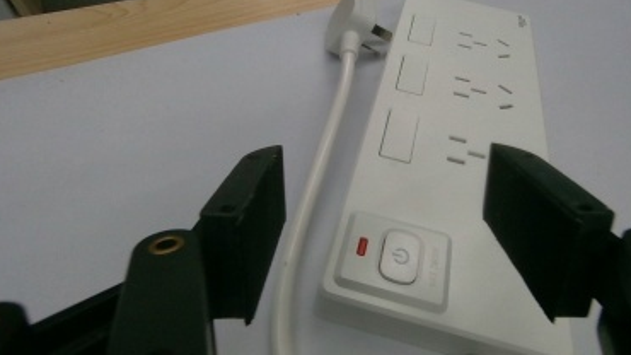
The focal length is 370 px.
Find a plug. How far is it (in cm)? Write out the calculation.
Pixel: (352, 23)
Endpoints: (326, 33), (376, 9)
Span in the image = √((376 − 326)² + (33 − 9)²) = 55 px
Real span ≈ 3.5 cm
Depth = focal length × real span / span in the image = 370 × 3.5 / 55 = 23.5 cm
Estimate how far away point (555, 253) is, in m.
0.07
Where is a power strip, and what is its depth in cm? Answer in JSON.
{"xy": [422, 284], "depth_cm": 12.5}
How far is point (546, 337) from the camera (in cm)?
12.1
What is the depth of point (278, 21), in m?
0.26
